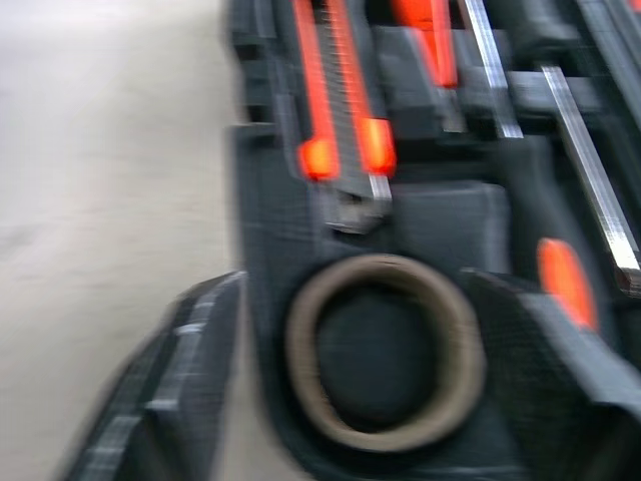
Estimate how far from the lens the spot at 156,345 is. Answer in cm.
6.7
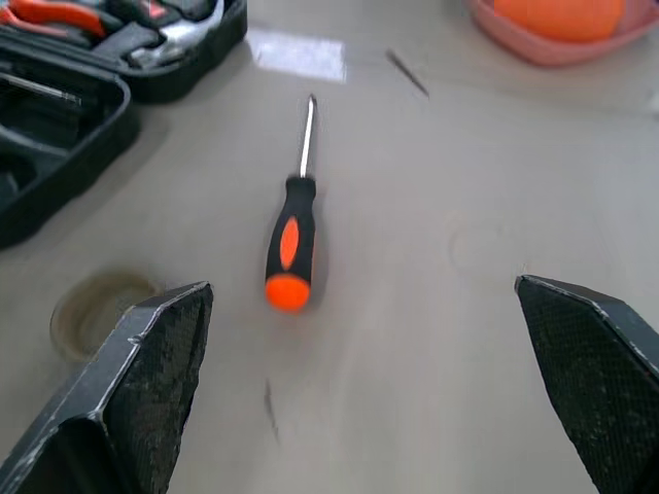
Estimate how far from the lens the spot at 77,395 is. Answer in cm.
5.8
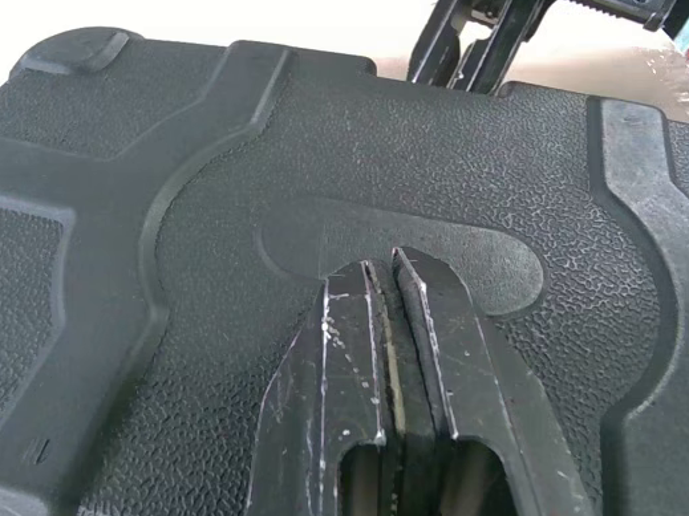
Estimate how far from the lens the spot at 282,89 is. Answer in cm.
16.1
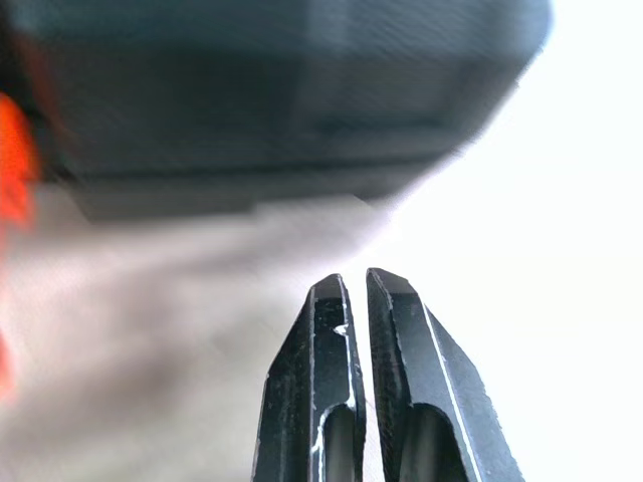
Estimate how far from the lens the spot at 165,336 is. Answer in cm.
10.7
